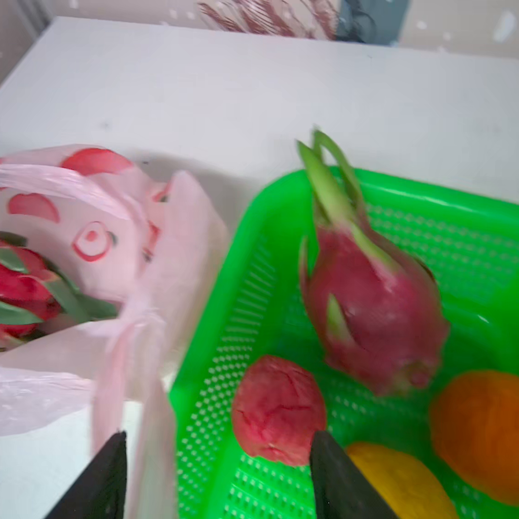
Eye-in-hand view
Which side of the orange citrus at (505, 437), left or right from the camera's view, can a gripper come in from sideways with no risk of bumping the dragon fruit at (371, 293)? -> Right.
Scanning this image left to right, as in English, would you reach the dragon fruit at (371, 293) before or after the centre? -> After.
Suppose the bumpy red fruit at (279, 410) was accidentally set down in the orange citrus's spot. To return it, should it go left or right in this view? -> Left.
